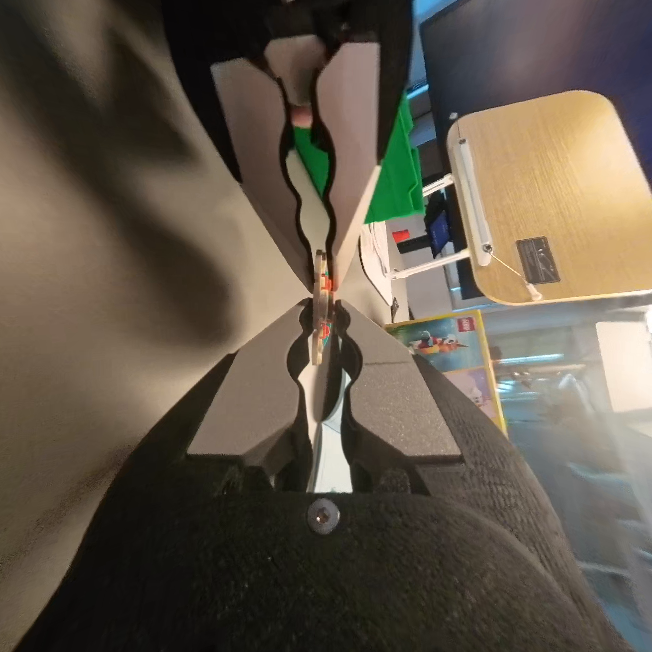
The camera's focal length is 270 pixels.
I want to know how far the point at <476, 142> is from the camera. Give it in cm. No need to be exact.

Its depth is about 44 cm.

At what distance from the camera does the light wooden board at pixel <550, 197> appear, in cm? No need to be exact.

That's 40 cm.

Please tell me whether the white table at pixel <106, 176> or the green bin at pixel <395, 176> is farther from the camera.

The green bin, by depth.

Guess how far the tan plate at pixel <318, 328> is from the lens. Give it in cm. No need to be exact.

Roughly 13 cm from the viewpoint.

